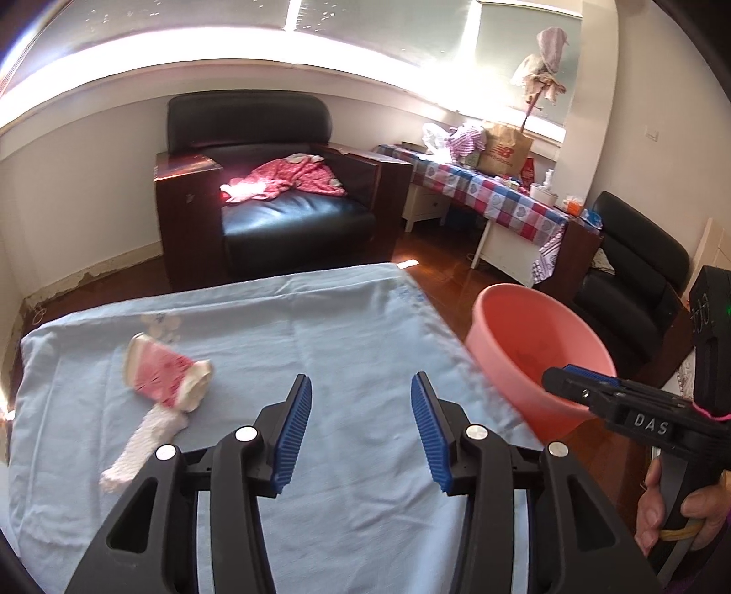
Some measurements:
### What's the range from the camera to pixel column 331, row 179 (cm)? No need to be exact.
About 110 centimeters

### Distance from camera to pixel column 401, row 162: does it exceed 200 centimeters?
No

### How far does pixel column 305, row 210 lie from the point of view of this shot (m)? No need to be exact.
About 0.89 meters

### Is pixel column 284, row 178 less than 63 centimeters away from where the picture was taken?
No

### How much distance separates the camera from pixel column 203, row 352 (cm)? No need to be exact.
About 24 centimeters

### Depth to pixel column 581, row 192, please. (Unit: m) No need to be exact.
About 1.27 meters

